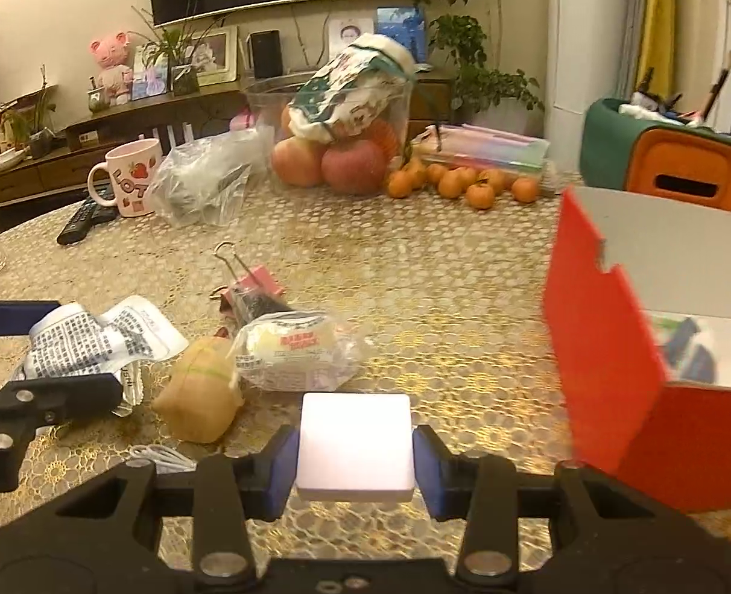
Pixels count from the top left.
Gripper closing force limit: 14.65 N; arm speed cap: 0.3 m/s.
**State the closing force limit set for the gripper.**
The gripper's closing force limit is 14.65 N.

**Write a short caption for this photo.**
A gripper holds a small white block above a patterned table scattered with snacks and fruit.

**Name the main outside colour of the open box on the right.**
Bright red

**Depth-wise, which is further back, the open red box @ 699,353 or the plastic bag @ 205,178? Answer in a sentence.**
Between the open red box @ 699,353 and the plastic bag @ 205,178, the one lying at greater depth is the plastic bag.

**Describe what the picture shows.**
A dark gripper holds a pale square object over a table with a lacy gold pattern, where there are wrapped items, a mug, a clear tub of fruit, small orange fruits and an open box, with plants and a pink teddy bear in the background.

